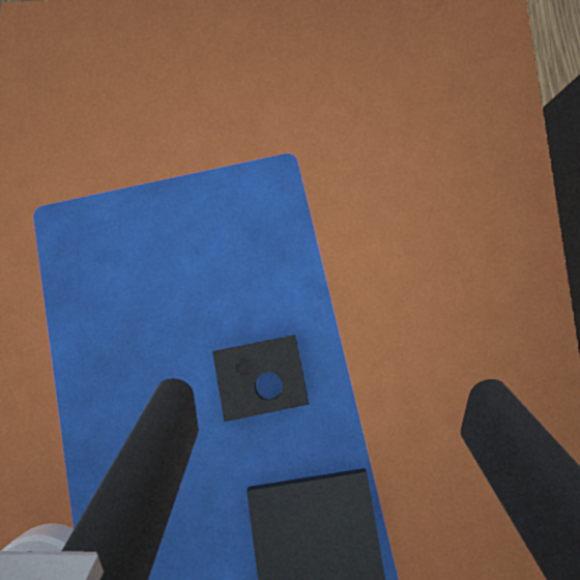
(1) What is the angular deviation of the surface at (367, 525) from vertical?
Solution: 90°
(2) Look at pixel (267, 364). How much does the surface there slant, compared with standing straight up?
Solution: 90°
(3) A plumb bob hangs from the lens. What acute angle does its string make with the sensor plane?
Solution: 83°
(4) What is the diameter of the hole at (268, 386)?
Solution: 2.6 cm
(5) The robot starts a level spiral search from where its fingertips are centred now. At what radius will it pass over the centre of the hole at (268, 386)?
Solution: 4.3 cm
